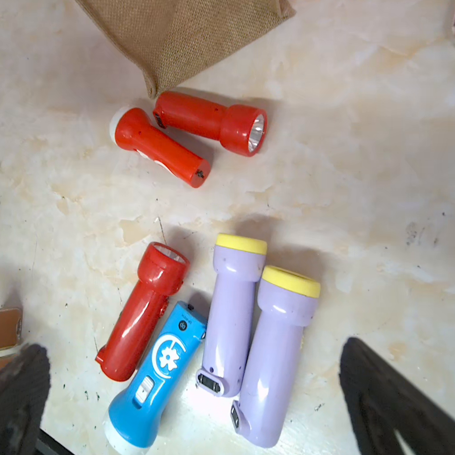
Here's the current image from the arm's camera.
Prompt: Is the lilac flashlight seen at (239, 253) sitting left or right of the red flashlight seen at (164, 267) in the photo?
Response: right

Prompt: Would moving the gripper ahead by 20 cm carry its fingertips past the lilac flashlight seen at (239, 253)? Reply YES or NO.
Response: YES

